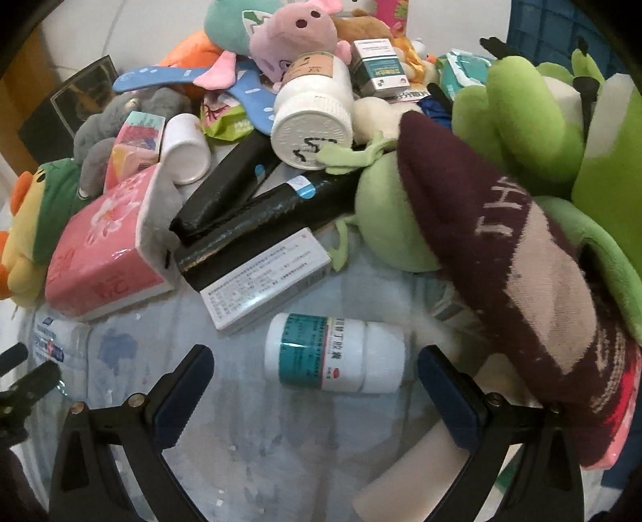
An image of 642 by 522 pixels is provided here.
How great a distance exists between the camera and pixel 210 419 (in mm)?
111

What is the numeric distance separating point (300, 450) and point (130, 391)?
117 millimetres

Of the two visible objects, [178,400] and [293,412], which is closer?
[178,400]

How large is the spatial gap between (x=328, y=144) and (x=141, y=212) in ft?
0.371

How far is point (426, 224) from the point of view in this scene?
73mm

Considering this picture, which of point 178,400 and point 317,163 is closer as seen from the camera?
point 178,400

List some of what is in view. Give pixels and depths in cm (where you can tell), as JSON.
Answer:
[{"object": "teal label", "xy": [302, 351], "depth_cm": 9.5}, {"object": "large bottle", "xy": [312, 108], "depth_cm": 10.3}, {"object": "maroon sock", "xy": [521, 280], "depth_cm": 4.8}, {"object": "green plush frog", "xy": [521, 132]}, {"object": "white medicine box", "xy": [265, 276], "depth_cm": 12.9}, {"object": "blue crate", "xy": [562, 35]}]

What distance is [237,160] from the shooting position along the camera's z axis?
159mm

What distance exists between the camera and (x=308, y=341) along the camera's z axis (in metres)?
0.097

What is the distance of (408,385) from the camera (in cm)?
11.3

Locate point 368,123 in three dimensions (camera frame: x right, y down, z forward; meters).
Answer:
(0.034, -0.097, 0.136)

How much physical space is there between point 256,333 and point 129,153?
6.47 inches

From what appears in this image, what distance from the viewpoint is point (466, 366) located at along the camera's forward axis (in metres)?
0.113

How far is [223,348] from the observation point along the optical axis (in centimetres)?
12.8

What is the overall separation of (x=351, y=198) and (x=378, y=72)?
0.456ft

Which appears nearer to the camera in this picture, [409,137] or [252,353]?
[409,137]

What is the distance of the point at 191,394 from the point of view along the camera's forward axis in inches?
3.20

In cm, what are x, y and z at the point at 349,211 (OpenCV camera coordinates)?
(2.0, -3.8, 14.6)
